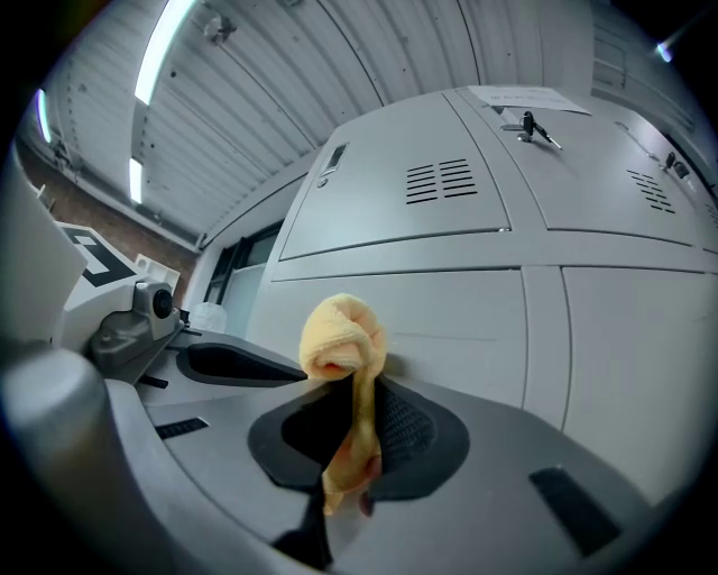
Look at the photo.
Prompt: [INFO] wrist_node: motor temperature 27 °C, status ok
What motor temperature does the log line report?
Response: 27 °C

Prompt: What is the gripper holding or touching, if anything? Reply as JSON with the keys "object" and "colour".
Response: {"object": "cloth", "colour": "yellow"}

Prompt: How far apart are the cloth at [342, 343] and the spot at pixel [442, 344] in real space, point to point? A rough figure will do.
Response: 64 mm

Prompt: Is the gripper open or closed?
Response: The gripper is closed on something soft.

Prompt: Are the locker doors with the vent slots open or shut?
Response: Shut

